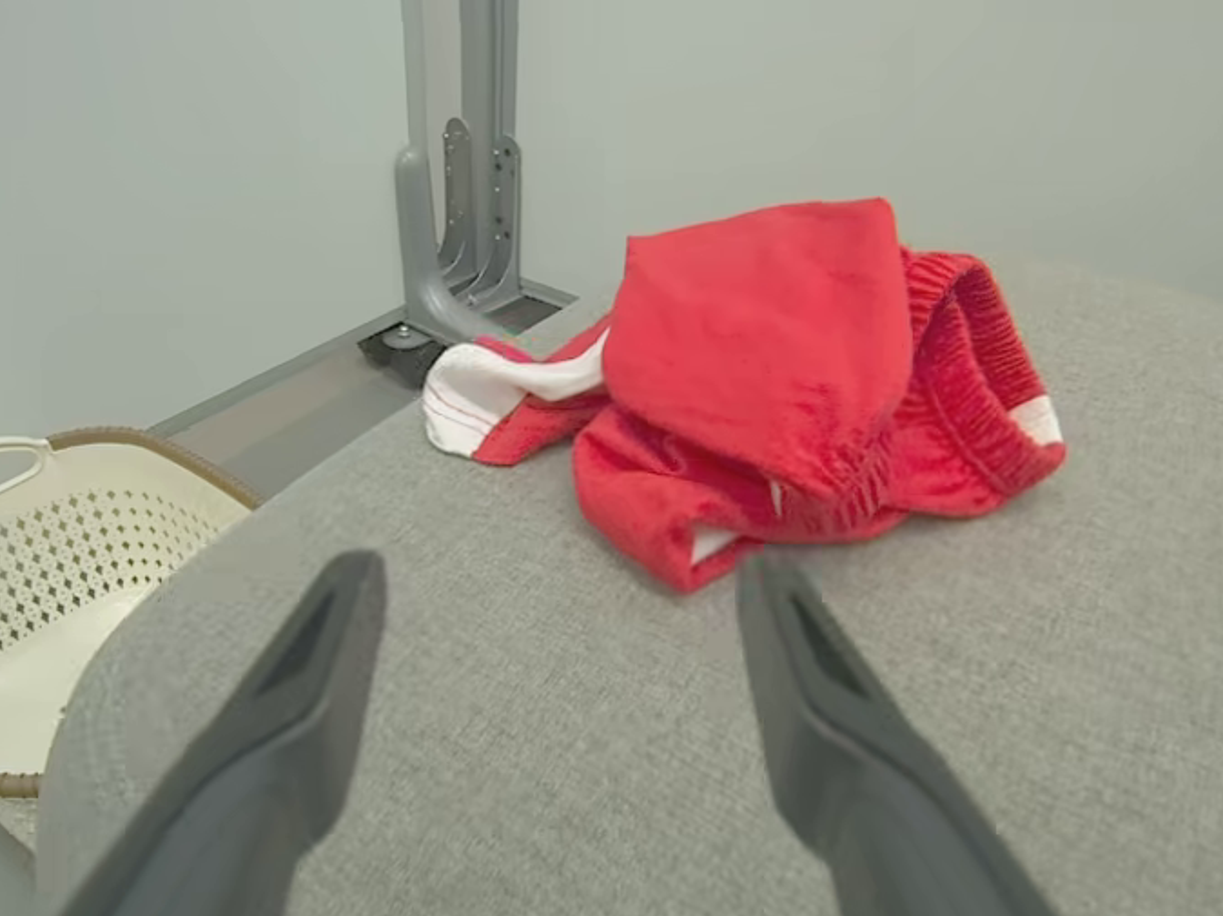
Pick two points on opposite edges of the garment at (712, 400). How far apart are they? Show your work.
Physical size ≈ 18.1 cm
Edge pixels: (480, 460), (1012, 323)
Size in pixels = √((1012 − 480)² + (460 − 323)²) = 549 px
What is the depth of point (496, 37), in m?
0.925
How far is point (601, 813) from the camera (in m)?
0.208
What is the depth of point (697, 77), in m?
0.826
